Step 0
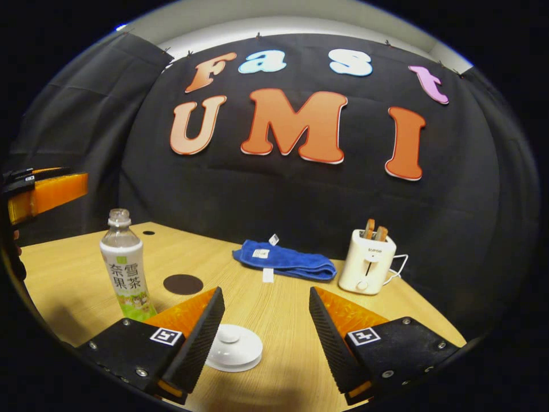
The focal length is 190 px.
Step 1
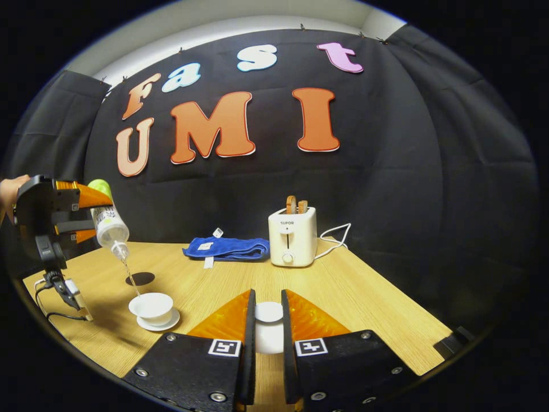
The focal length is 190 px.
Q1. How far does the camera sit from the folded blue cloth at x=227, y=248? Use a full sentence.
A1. The folded blue cloth at x=227, y=248 has a depth from the camera of 59.0cm.

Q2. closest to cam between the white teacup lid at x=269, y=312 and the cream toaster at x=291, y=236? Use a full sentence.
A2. Of the white teacup lid at x=269, y=312 and the cream toaster at x=291, y=236, the camera is closer to the white teacup lid.

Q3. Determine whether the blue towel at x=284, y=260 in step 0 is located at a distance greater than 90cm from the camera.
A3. No

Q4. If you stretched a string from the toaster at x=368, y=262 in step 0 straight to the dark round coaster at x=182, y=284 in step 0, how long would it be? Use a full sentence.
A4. The estimated distance from the dark round coaster at x=182, y=284 in step 0 to the toaster at x=368, y=262 in step 0 is 43.6cm.

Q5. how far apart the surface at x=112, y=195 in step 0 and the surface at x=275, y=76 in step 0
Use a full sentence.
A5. Going straight from the surface at x=112, y=195 in step 0 to the surface at x=275, y=76 in step 0 covers 106.9cm.

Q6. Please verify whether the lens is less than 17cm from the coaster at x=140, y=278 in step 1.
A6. No

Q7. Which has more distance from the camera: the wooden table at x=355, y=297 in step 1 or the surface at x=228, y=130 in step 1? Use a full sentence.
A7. Of the surface at x=228, y=130 in step 1 and the wooden table at x=355, y=297 in step 1, the more distant from the viewpoint is the surface at x=228, y=130 in step 1.

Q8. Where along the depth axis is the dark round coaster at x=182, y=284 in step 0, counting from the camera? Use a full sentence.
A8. Seen from the camera, the dark round coaster at x=182, y=284 in step 0 lies at a depth of 34.6cm.

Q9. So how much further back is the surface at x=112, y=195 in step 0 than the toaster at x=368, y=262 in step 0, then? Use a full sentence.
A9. Along the optical axis, the surface at x=112, y=195 in step 0 is offset behind the toaster at x=368, y=262 in step 0 by 34.4cm.

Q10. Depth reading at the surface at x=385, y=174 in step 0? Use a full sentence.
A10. Looking through the camera, the surface at x=385, y=174 in step 0 is about 52.6cm away.

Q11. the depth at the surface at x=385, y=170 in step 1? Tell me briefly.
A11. The depth of the surface at x=385, y=170 in step 1 is 56.0cm.

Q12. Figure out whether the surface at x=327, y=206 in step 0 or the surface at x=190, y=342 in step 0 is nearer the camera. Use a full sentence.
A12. Comparing the surface at x=190, y=342 in step 0 with the surface at x=327, y=206 in step 0, the nearer to the camera is the surface at x=190, y=342 in step 0.

